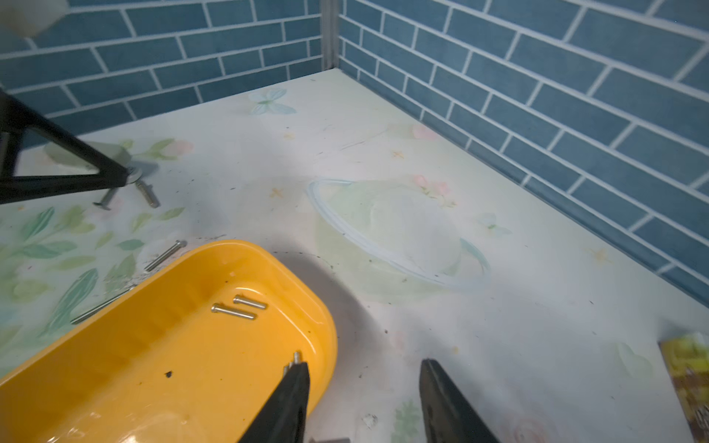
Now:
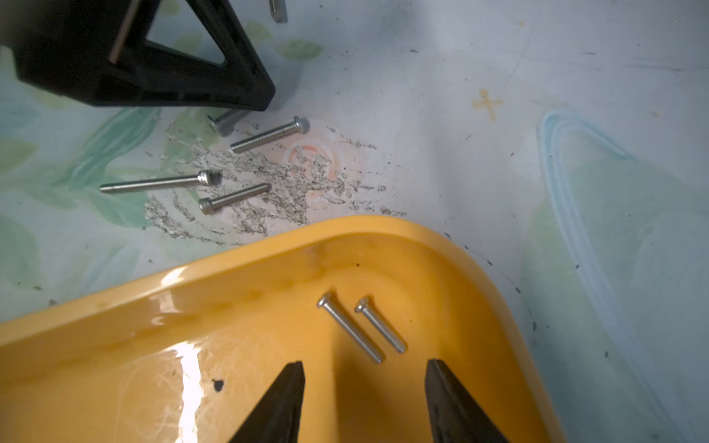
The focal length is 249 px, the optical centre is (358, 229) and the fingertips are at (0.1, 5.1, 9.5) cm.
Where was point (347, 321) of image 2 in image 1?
[230, 309]
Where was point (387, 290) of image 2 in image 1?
[248, 287]
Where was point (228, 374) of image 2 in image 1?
[172, 366]
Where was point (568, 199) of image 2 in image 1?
[330, 210]
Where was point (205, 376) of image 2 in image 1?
[159, 373]
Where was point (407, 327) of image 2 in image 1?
[264, 298]
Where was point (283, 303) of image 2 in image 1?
[194, 319]
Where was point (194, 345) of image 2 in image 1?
[149, 362]
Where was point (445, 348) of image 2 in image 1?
[285, 295]
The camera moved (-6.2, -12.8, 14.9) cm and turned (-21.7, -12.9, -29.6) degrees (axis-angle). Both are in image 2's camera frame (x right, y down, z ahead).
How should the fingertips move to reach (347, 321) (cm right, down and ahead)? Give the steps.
Match in image 1: (230, 309)
Lens distortion: small
Corrected for the turn = (230, 309) rotated by (21.7, 12.9, 29.6) degrees = (296, 160)
Shift in y = 160 - 321 = -161 px
Pixels from centre = 160 - 229 = -69 px
Depth = (focal length * move down - pixels from centre * move ahead) / shift = (249 * (-12.8) - (-69) * 14.9) / (-161) = (-3187.2 - (-1028.1)) / (-161) = -2159.1 / (-161) = 13.4 cm
Right of the camera ~ -0.6 cm
Down from the camera ~ 4.6 cm
From the fingertips = (right, down, depth) - fingertips = (-0.6, 4.6, 13.4) - (0.1, 5.1, 9.5) = (-0.7, -0.5, 3.9) cm
Between the fingers? no
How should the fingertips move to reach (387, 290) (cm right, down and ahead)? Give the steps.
Match in image 1: (248, 287)
Lens distortion: small
Corrected for the turn = (248, 287) rotated by (21.7, 12.9, 29.6) degrees = (317, 149)
Shift in y = 149 - 290 = -141 px
Pixels from centre = 149 - 229 = -80 px
Depth = (focal length * move down - pixels from centre * move ahead) / shift = (249 * (-12.8) - (-80) * 14.9) / (-141) = (-3187.2 - (-1192)) / (-141) = -1995.2 / (-141) = 14.2 cm
Right of the camera ~ 1.7 cm
Down from the camera ~ 3.3 cm
From the fingertips = (right, down, depth) - fingertips = (1.7, 3.3, 14.2) - (0.1, 5.1, 9.5) = (1.6, -1.8, 4.7) cm
Between the fingers? no
